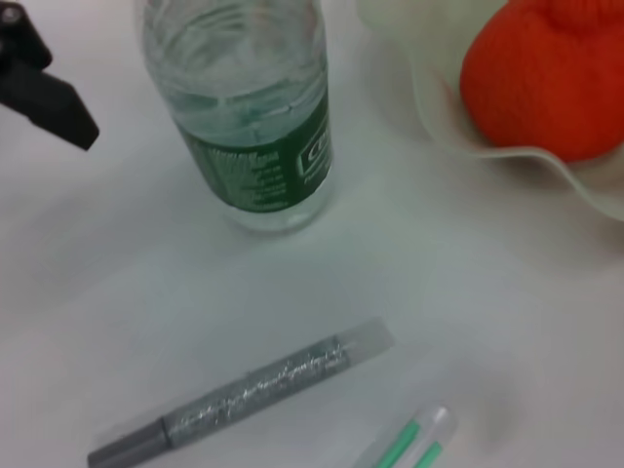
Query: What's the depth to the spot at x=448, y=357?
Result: 24.9 cm
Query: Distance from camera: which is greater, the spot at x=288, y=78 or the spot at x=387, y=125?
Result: the spot at x=387, y=125
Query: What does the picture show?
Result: A clear bottle with a green label, a grey glittery pen, a clear item with green strips, and a red-orange round object in a pale wavy-edged dish sit on a white surface, with a black gripper part at the left edge.
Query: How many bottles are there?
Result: One bottle
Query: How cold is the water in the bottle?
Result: Can't tell from the photo
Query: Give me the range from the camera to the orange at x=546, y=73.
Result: 24.0 cm
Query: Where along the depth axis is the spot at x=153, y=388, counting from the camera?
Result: 25.1 cm
